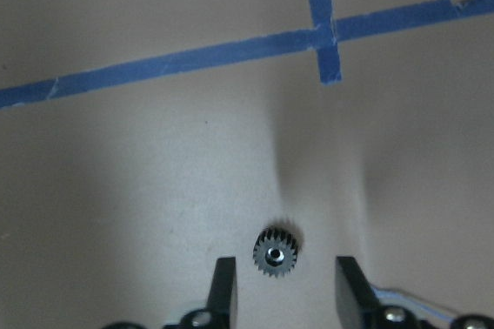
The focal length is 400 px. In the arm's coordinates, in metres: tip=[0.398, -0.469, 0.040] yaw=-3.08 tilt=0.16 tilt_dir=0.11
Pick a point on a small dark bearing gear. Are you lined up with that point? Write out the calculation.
Small dark bearing gear: at (276, 248)
Going straight down, the gripper lands at: (292, 248)
Gap right in the image ≈ -0.008 m
Gap up in the image ≈ -0.001 m
Image right, in the arm's axes = (cos(yaw), sin(yaw)) = (cos(-3.08), sin(-3.08)) = (-0.998, -0.062)
Image up, in the arm's axes = (-sin(yaw), cos(yaw)) = (0.062, -0.998)
Move = gap right × image right + gap up × image up = -0.008 × (-0.998, -0.062) + (-0.001) × (0.062, -0.998) = (0.008, 0.001) m
Target = tip + move = (0.398, -0.469) + (0.008, 0.001) = (0.406, -0.468) m
Length of the move = √(0.008² + 0.001²) = 0.008 m
Lined up (within 0.02 m)? 0.008 < 0.02, so yes
